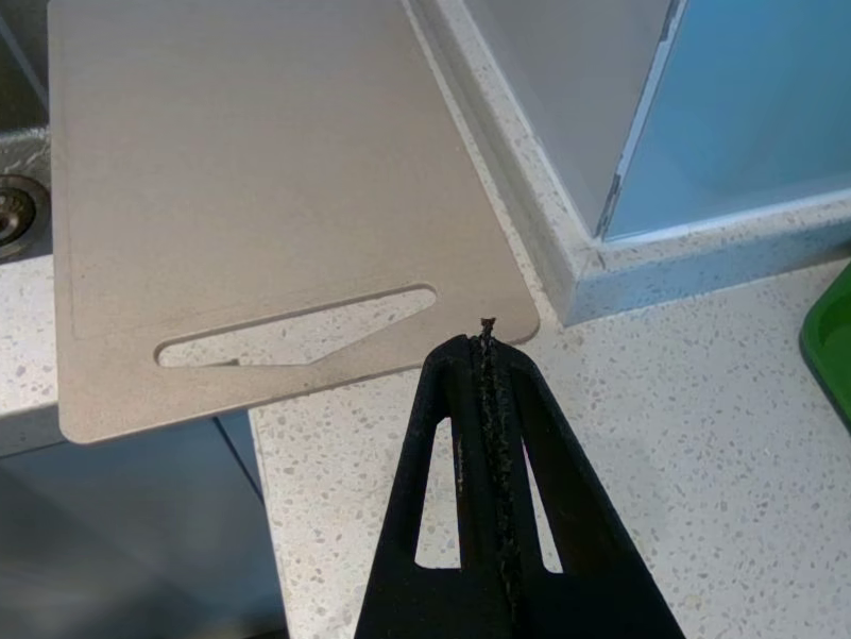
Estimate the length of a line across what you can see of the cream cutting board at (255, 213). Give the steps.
Actual size ≈ 25.3 cm
Opposite edges: (53, 221), (490, 204)
Size in pixels = √((490 − 53)² + (221 − 204)²) = 437 px
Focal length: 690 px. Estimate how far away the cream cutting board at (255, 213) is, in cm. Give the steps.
Distance from the camera = focal length × actual size / size in pixels = 690 × 25.3 / 437 = 39.9 cm
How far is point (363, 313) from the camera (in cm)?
36.2
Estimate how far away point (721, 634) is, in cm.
27.9
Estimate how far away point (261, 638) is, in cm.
87.9
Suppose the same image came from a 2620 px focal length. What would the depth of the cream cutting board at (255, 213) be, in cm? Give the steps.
Distance from the camera = focal length × actual size / size in pixels = 2620 × 25.3 / 437 = 151.7 cm
